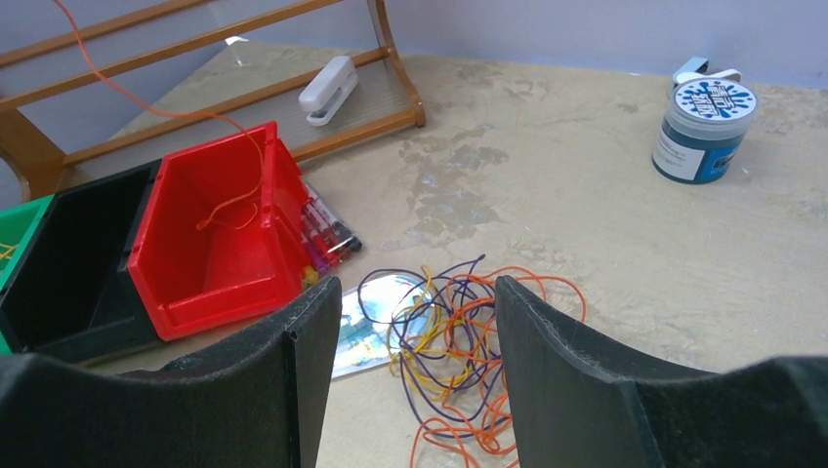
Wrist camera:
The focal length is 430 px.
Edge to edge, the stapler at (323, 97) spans 45 millimeters.
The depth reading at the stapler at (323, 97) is 508 millimeters.
